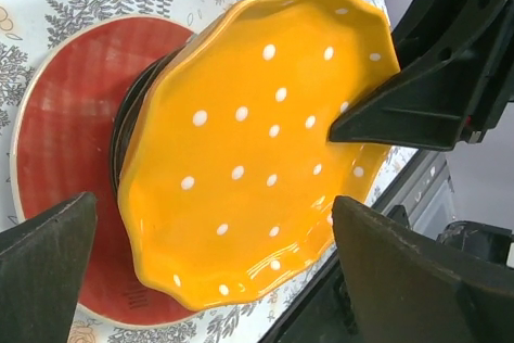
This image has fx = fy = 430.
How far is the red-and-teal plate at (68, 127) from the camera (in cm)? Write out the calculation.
Real size ≈ 18.3 cm
Opposite edges: (102, 24), (103, 315)
Size in pixels = √((103 - 102)² + (315 - 24)²) = 291 px
Depth = focal length × real size / size in pixels = 430 × 18.3 / 291 = 27.0 cm
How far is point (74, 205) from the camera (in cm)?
12.9
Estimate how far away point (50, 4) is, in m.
0.280
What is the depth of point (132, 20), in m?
0.290
